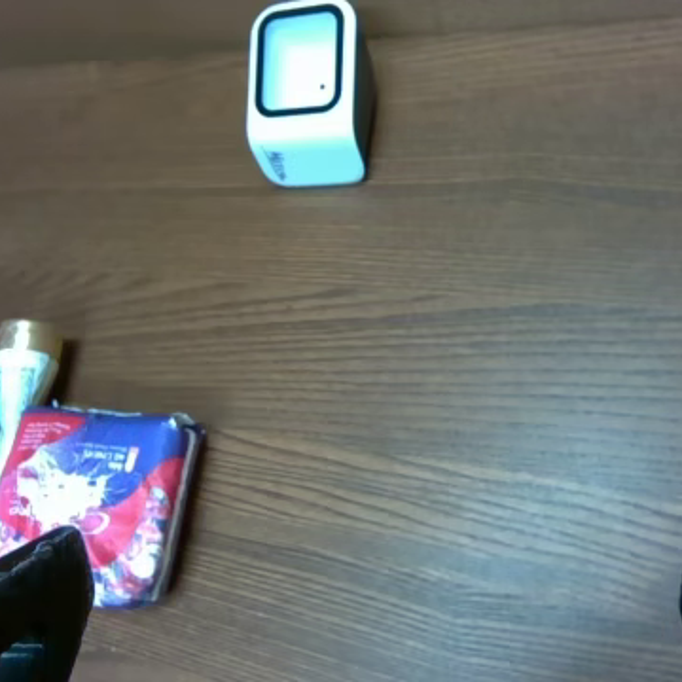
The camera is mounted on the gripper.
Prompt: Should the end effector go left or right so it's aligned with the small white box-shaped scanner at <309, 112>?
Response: For the small white box-shaped scanner at <309, 112>, it's left.

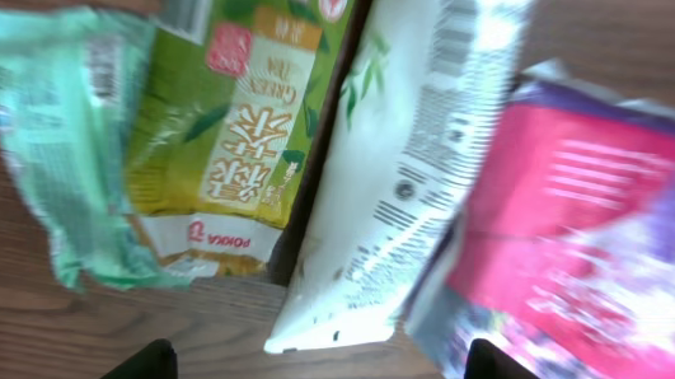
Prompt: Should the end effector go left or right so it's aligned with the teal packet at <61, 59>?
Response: For the teal packet at <61, 59>, it's left.

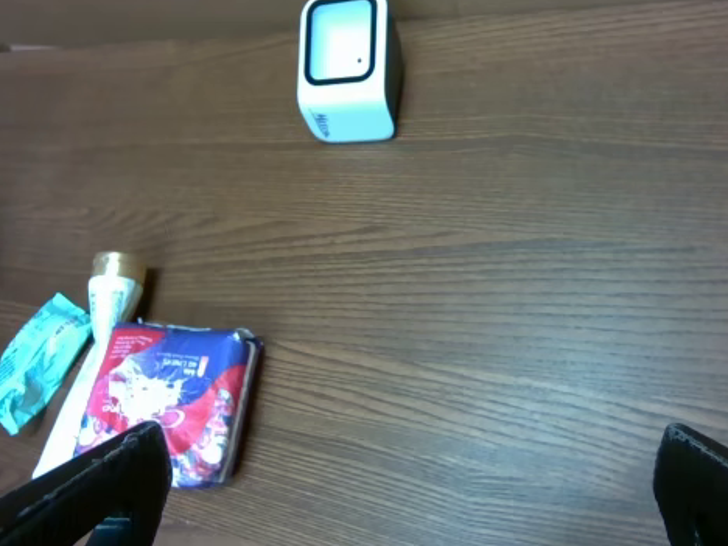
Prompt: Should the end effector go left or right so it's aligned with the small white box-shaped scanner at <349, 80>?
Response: For the small white box-shaped scanner at <349, 80>, it's left.

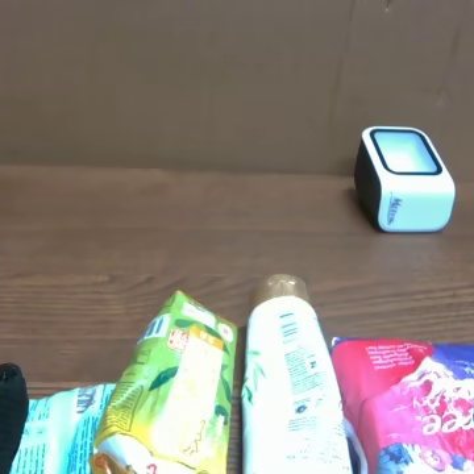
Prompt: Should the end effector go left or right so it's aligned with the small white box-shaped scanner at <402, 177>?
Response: For the small white box-shaped scanner at <402, 177>, it's right.

